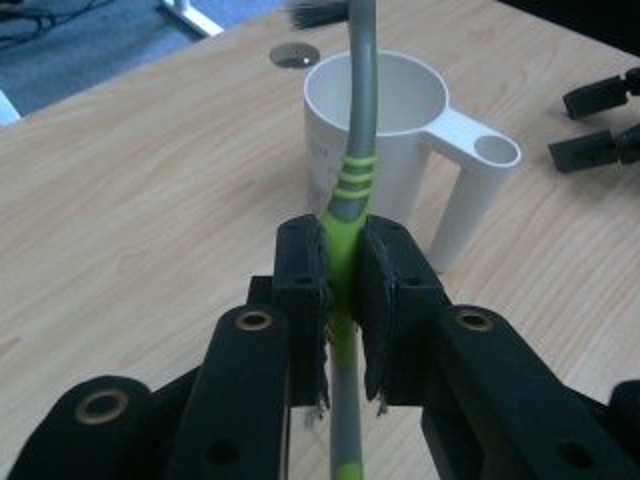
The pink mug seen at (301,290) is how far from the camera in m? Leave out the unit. Can't see any pink mug
From where the camera sits, does the spot at (315,303) lie nearer than the white mug seen at (399,141)? Yes
